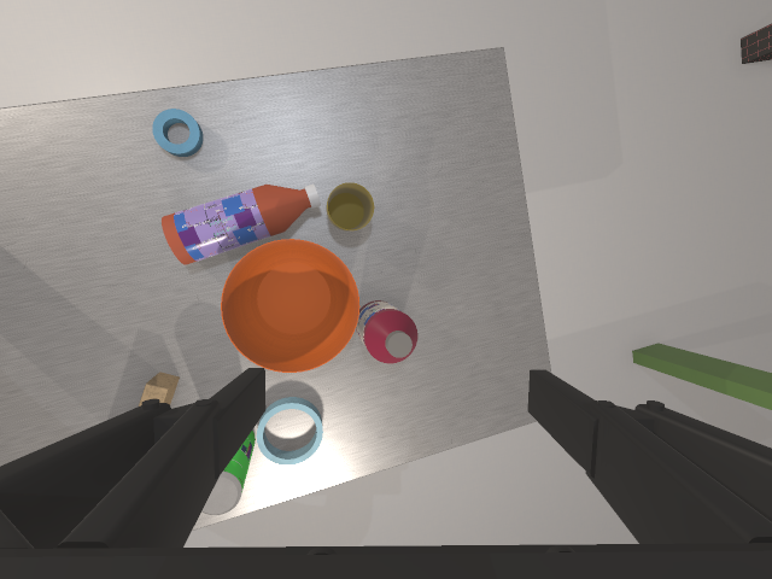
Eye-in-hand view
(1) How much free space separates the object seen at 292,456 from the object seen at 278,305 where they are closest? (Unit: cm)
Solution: 7.2
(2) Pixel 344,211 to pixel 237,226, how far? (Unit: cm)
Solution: 15.4
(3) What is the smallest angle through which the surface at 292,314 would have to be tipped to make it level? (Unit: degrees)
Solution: 0
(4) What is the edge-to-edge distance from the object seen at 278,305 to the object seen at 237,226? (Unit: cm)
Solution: 1.5
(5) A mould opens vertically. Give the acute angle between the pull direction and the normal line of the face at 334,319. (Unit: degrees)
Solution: 53
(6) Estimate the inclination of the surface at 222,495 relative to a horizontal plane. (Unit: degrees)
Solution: 0
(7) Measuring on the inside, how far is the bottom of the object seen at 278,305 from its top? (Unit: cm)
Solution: 8.2
